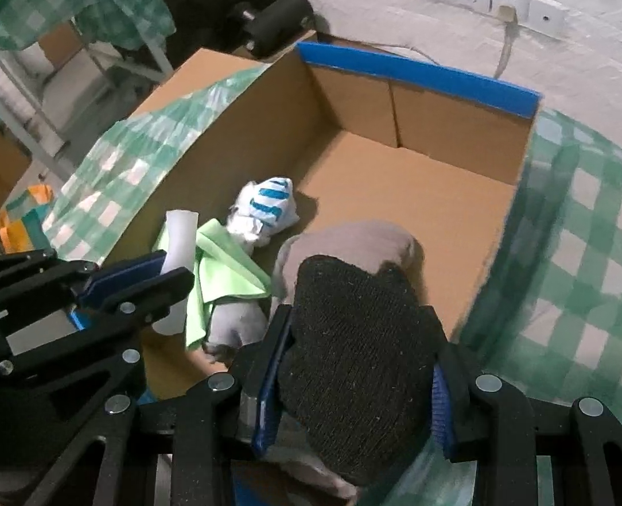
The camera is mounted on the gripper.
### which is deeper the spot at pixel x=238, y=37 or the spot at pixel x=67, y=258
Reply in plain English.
Farther: the spot at pixel x=238, y=37

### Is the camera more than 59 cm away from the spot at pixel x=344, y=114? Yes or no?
no

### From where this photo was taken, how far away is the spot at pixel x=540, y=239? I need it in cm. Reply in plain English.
Approximately 24.6 cm.

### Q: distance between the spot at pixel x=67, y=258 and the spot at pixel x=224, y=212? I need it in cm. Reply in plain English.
Straight line: 27.0 cm.

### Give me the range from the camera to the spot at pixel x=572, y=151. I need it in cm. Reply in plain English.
Estimated at 26.4 cm.

